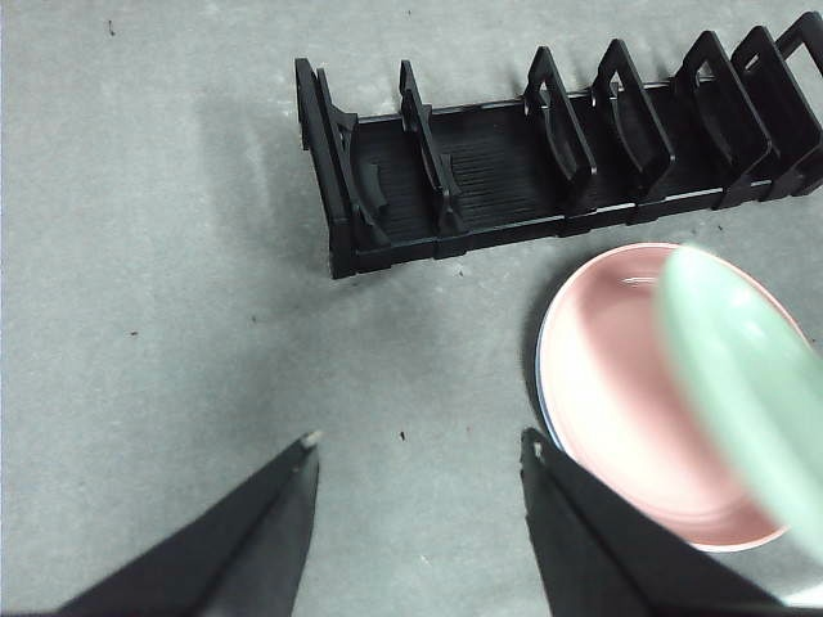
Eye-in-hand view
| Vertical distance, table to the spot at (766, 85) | 0.06 m |
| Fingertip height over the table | 0.25 m |
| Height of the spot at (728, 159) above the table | 0.04 m |
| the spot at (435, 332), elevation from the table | 0.00 m |
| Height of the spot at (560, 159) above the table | 0.04 m |
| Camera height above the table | 0.38 m |
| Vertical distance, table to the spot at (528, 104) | 0.03 m |
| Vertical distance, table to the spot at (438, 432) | 0.00 m |
